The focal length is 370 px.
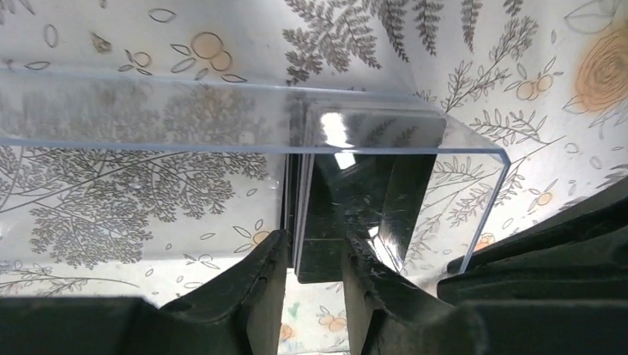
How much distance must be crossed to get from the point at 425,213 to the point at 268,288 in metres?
0.138

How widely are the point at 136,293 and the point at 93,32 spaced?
129 millimetres

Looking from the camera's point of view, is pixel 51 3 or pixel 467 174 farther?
pixel 467 174

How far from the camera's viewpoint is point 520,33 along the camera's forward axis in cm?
16.5

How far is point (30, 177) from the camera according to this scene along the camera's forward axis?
152mm

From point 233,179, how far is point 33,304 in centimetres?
13.7

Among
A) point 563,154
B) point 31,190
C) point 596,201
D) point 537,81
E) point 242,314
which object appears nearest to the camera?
point 242,314

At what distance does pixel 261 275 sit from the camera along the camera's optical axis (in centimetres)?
9.4

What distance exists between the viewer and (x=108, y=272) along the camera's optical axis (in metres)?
0.182

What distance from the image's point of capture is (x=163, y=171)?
0.531ft

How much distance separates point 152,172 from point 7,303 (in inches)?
5.29

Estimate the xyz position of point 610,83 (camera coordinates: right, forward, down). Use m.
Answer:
(0.153, 0.188, -0.048)

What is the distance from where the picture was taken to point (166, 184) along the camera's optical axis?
0.165 metres

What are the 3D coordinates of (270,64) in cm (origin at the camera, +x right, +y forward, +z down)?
(-1.7, 15.0, -4.5)

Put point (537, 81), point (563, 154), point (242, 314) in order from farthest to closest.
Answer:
point (563, 154), point (537, 81), point (242, 314)

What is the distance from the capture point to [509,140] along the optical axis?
0.192 m

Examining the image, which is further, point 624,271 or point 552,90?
point 552,90

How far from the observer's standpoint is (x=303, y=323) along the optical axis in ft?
0.758

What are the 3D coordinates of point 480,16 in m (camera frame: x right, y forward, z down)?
(0.071, 0.157, -0.068)

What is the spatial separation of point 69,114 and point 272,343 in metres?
0.116

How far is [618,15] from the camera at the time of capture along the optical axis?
17.0 centimetres

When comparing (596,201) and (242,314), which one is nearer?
(242,314)

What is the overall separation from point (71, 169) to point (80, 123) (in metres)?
0.021
